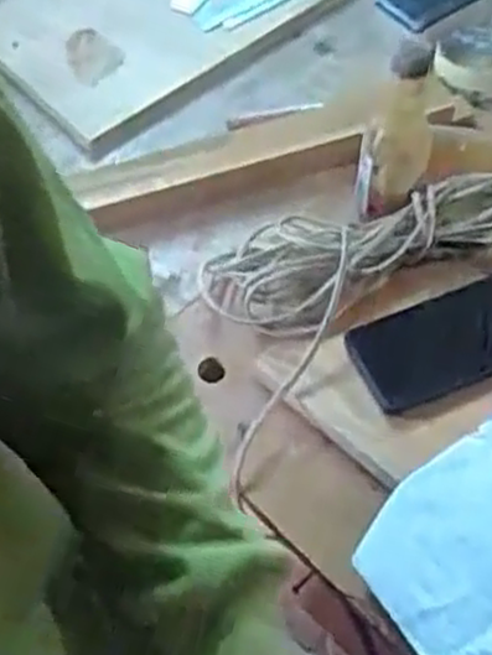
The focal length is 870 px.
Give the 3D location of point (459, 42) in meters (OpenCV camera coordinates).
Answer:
(0.228, -0.304, 0.901)

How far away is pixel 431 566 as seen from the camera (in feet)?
1.980

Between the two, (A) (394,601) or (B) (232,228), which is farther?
(B) (232,228)

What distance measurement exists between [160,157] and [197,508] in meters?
0.536

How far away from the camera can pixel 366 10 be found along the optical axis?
2.933 feet

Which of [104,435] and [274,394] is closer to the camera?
[104,435]

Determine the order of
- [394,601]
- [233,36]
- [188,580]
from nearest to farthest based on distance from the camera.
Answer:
[188,580]
[394,601]
[233,36]

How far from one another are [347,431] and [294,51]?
1.473 ft

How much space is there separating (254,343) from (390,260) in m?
0.128

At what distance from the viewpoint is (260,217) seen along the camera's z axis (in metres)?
0.748

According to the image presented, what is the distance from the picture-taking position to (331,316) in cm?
68.7

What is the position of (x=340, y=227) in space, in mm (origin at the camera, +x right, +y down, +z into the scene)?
(79, -85, 721)

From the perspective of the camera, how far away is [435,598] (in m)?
0.595

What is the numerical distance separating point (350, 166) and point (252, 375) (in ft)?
0.723

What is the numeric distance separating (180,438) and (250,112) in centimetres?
56.3

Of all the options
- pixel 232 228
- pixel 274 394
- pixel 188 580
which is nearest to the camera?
pixel 188 580

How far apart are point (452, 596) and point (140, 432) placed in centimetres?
32.2

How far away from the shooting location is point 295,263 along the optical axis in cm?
70.8

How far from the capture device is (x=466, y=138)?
766 mm

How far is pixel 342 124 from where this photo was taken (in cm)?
79.7

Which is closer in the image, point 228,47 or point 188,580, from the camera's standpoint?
point 188,580

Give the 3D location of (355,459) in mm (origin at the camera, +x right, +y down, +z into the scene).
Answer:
(80, 96, 662)

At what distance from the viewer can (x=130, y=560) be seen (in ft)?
1.133
